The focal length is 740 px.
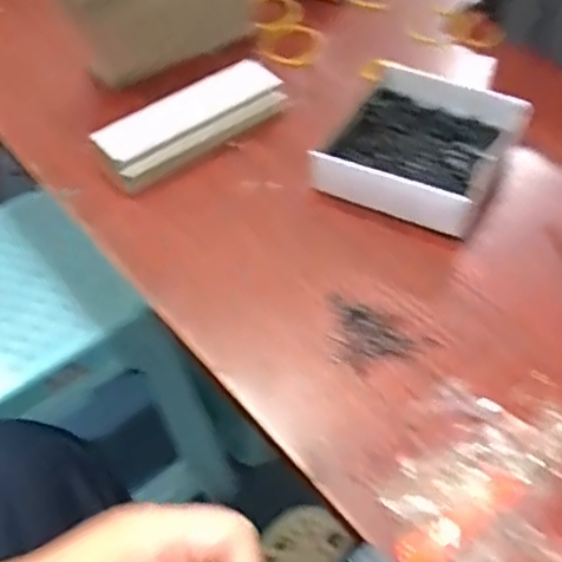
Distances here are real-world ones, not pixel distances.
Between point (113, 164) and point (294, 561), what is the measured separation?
0.678 m

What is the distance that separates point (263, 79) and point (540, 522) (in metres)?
0.327

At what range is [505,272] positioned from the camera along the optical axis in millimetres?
425

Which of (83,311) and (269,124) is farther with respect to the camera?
(83,311)

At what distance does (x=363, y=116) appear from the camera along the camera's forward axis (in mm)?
499

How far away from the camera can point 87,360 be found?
2.440 ft

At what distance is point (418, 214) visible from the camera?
441 millimetres

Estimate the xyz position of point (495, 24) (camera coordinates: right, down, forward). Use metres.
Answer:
(0.168, -0.201, 0.588)

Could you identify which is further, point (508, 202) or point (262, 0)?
point (262, 0)

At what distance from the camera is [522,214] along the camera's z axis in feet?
1.479

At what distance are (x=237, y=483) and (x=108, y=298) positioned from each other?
41.1 centimetres

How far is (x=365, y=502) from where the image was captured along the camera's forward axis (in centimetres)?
33.7

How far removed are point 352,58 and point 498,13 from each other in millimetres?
121

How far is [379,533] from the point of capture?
32.9 cm

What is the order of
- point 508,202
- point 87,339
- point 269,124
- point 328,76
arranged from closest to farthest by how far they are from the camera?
point 508,202
point 269,124
point 328,76
point 87,339

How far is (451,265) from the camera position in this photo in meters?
0.431

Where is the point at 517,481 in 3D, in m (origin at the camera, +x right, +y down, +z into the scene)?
(0.107, 0.091, 0.340)

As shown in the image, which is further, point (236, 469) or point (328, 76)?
point (236, 469)

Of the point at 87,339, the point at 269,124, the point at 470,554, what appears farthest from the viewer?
the point at 87,339

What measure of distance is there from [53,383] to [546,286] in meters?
0.505

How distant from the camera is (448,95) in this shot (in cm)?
50.0

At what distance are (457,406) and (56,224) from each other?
0.580 meters

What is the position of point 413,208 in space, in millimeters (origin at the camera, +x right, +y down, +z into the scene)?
(78, -43, 440)
